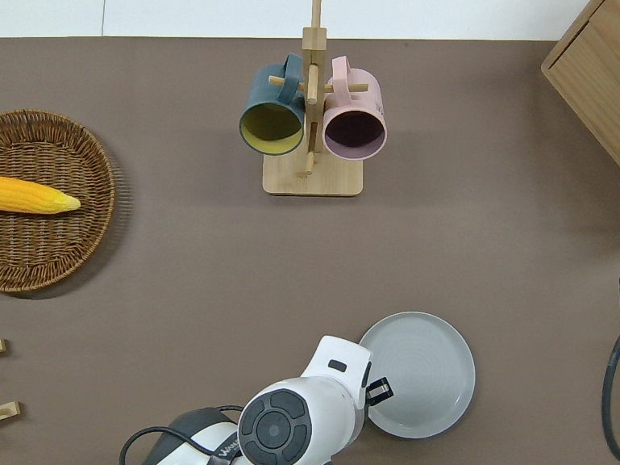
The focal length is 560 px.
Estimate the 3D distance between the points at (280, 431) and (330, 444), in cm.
6.5
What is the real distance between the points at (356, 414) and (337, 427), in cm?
7.5
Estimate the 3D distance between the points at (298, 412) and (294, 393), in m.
0.020
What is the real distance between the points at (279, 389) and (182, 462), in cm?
12.8
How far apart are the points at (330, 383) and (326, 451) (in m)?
0.092
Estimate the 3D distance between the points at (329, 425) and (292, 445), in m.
0.049
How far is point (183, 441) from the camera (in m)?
0.561
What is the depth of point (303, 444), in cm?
49.4
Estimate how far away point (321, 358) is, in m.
0.653
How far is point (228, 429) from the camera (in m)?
0.581
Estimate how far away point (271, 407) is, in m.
0.508
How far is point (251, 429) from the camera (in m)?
0.505
